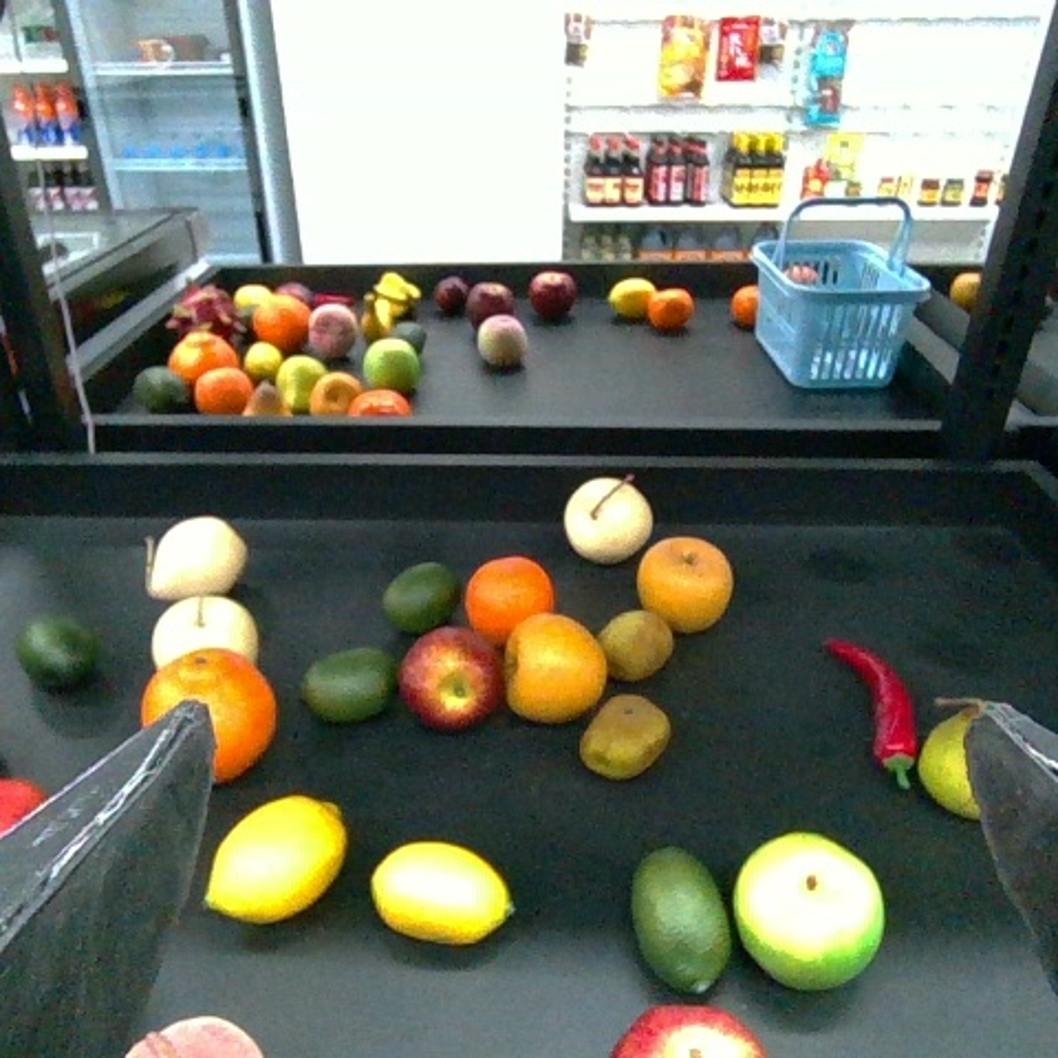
How broad is the lemon at pixel (278, 860)?
a) 7 centimeters
b) 4 centimeters
a) 7 centimeters
Next: overall length of the green oval fruit at pixel (679, 909).
a) 4 centimeters
b) 16 centimeters
c) 2 centimeters
d) 8 centimeters
d) 8 centimeters
How wide is the green oval fruit at pixel (679, 909), so I know how far to open the claw?
a) 10 centimeters
b) 6 centimeters
c) 18 centimeters
d) 3 centimeters
b) 6 centimeters
Please compute the straight-line distance between the lemon at pixel (278, 860) and the green oval fruit at pixel (679, 909).
a) 53 centimeters
b) 36 centimeters
c) 24 centimeters
c) 24 centimeters
